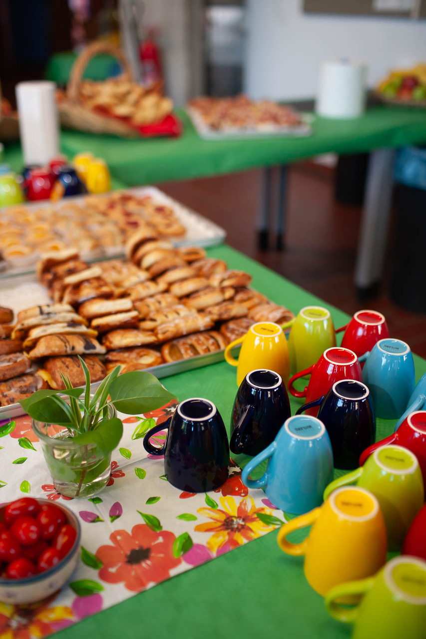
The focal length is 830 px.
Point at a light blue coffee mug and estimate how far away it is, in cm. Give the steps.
Pixel: (295, 466)
Endpoints: (279, 508), (314, 417)
Size in pixels = sqrt((314 - 279)**2 + (508 - 417)**2) = 97 px
Real size ~ 10.2 cm
Depth = focal length * real size / size in pixels = 830 * 10.2 / 97 = 87.3 cm
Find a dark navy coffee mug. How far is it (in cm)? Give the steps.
Pixel: (193, 447)
Endpoints: (188, 399), (198, 492)
Size in pixels = sqrt((198 - 188)**2 + (492 - 399)**2) = 94 px
Real size ~ 10.1 cm
Depth = focal length * real size / size in pixels = 830 * 10.1 / 94 = 89.2 cm
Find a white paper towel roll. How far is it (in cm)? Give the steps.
Pixel: (38, 121)
Endpoints: (34, 82), (41, 163)
Size in pixels = sqrt((41 - 34)**2 + (163 - 82)**2) = 81 px
Real size ~ 19.8 cm
Depth = focal length * real size / size in pixels = 830 * 19.8 / 81 = 202.9 cm
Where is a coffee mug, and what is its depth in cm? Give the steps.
Pixel: (339, 539)
Endpoints: (304, 570), (378, 506)
Size in pixels = sqrt((378 - 304)**2 + (570 - 506)**2) = 98 px
Real size ~ 9.2 cm
Depth = focal length * real size / size in pixels = 830 * 9.2 / 98 = 77.9 cm
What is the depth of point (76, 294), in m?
1.27
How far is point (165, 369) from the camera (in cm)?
112.1
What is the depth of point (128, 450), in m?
0.99
